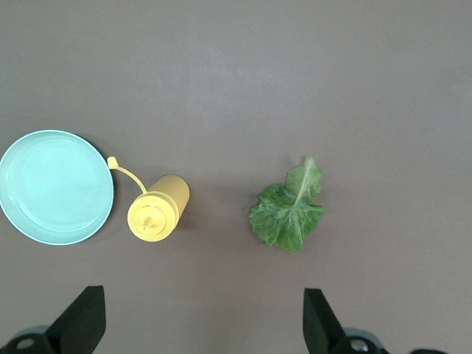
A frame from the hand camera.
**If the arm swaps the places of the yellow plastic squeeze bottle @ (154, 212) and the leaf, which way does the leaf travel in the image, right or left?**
Left

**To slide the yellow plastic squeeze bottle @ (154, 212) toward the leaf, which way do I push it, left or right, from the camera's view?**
Right

